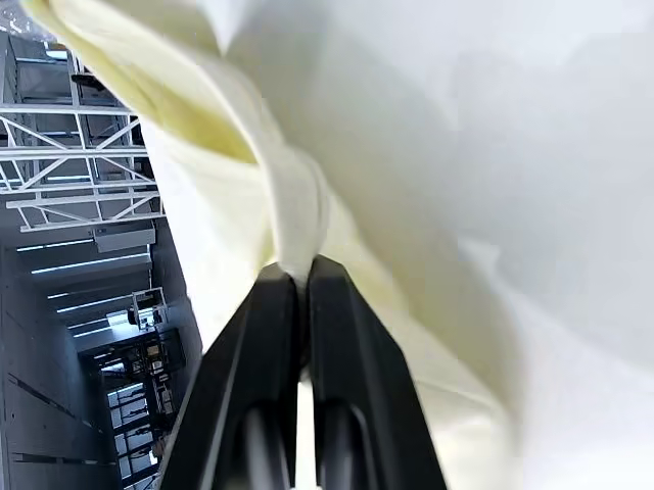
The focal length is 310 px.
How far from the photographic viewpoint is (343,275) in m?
0.076

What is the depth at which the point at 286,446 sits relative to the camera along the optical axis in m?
0.064

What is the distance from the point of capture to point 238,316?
68 mm

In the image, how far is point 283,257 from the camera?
0.258ft

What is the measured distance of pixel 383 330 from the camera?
0.223 feet

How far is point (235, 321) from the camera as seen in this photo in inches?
2.64

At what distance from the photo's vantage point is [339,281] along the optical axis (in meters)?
0.074
